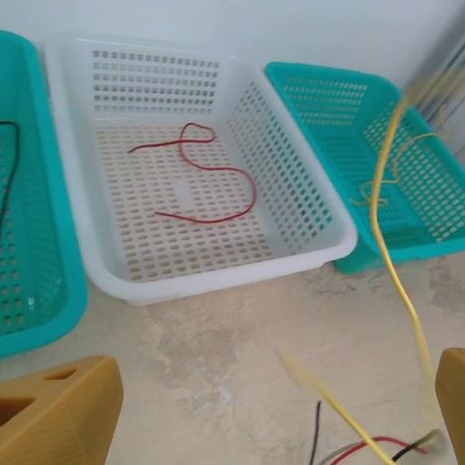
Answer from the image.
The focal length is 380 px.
[request] Along the approach axis, how far is the teal basket located at (29, 300) ahead of the jaws? [centimeters] Tell me briefly.
[reply] It's 21 centimetres.
[request] Which way, and how far, should the hand shift sideways to be centered on the teal basket located at (29, 300)? [centimeters] Tell me briefly.
[reply] About 22 centimetres to the left.
